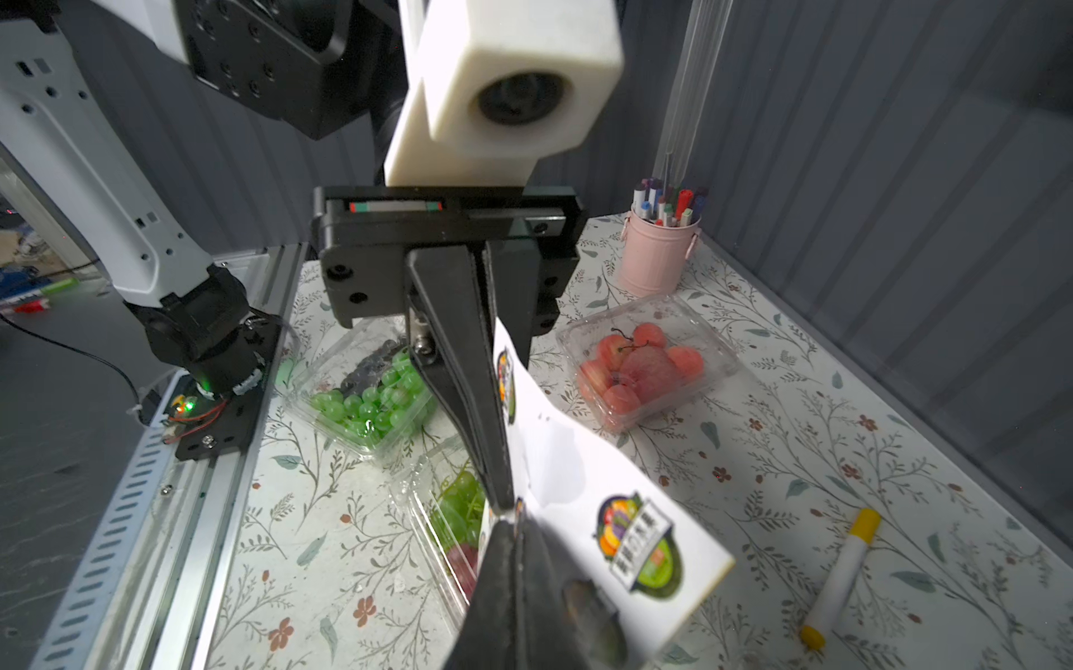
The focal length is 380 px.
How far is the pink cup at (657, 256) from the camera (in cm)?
52.3
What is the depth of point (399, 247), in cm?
12.1
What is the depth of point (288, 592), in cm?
31.6
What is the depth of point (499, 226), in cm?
13.5
